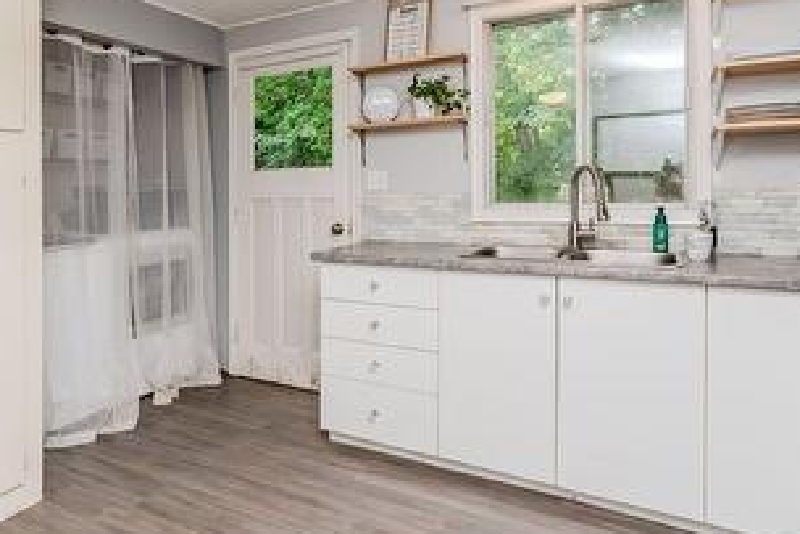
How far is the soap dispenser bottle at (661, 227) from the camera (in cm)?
250.8
